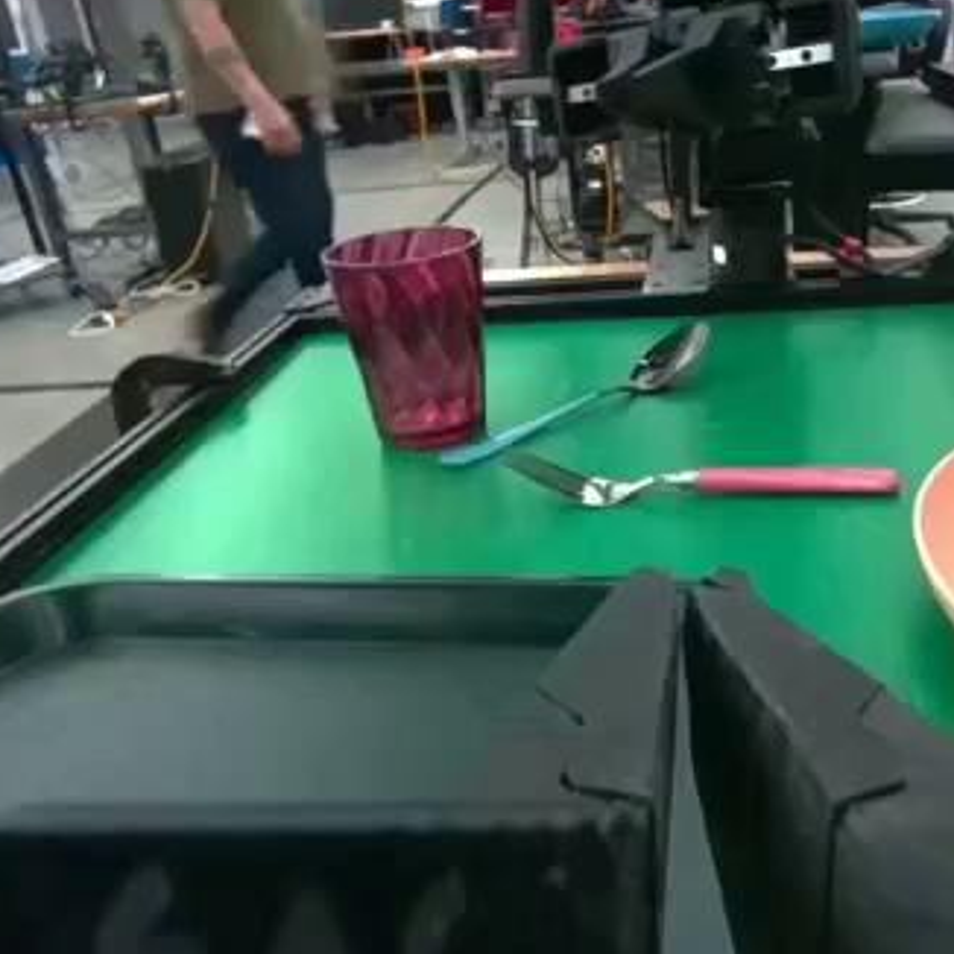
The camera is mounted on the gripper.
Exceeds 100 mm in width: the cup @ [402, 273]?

no

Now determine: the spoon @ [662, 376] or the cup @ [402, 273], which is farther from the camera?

spoon

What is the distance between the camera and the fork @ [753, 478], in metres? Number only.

0.445

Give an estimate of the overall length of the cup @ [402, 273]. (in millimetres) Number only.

117

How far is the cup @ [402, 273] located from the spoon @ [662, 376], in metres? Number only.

0.176

